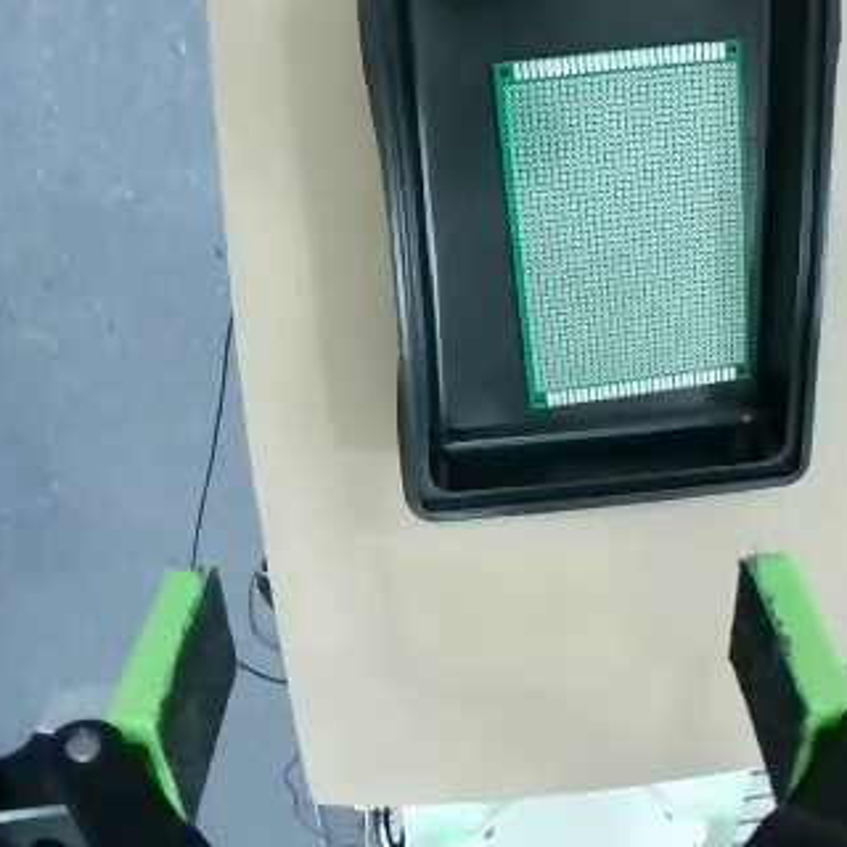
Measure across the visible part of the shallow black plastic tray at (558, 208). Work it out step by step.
Physical size ≈ 13.2 cm
Endpoints: (390, 218), (823, 193)
Size in pixels = √((823 - 390)² + (218 - 193)²) = 434 px
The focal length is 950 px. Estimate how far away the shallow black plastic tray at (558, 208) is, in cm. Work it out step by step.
Depth = focal length × physical size / size in pixels = 950 × 13.2 / 434 = 28.9 cm
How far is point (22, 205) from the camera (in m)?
1.153
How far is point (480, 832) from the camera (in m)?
0.570
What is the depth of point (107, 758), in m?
0.096
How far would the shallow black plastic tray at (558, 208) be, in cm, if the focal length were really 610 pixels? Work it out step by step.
Depth = focal length × physical size / size in pixels = 610 × 13.2 / 434 = 18.6 cm
